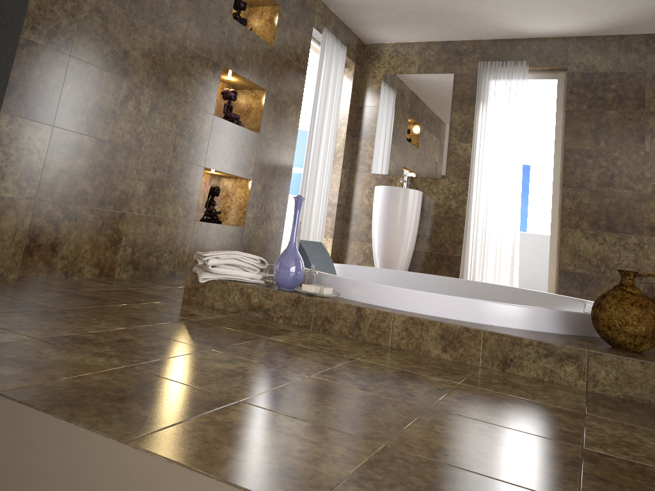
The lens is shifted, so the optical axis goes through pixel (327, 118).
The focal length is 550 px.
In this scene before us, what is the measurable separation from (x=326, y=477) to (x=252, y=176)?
3.37 meters

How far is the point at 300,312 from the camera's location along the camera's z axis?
226 cm

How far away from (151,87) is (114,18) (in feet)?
1.50

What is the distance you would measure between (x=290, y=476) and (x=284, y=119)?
3.79 m

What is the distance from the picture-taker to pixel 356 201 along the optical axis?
18.7 ft

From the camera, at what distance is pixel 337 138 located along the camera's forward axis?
18.9 ft

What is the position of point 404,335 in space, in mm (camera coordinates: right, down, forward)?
(287, 811, 2060)

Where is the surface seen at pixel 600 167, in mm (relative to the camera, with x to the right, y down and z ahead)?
(2386, 426, 4823)

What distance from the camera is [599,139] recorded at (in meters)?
4.88

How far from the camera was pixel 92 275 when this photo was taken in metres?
2.88

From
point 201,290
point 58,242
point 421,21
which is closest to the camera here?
point 201,290

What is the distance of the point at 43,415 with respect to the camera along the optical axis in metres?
0.98

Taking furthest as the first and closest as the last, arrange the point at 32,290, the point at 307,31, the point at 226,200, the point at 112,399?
the point at 307,31, the point at 226,200, the point at 32,290, the point at 112,399

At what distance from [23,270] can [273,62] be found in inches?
94.8

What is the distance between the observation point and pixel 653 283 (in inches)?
175

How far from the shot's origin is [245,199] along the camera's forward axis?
4172 mm

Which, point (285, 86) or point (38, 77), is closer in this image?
point (38, 77)

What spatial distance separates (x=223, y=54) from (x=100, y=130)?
1163mm

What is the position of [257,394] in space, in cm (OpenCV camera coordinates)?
(-16, 63, 126)

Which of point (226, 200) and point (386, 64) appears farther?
point (386, 64)

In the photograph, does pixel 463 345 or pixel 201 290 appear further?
pixel 201 290

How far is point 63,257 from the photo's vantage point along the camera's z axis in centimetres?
272

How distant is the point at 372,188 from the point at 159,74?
2.97 m
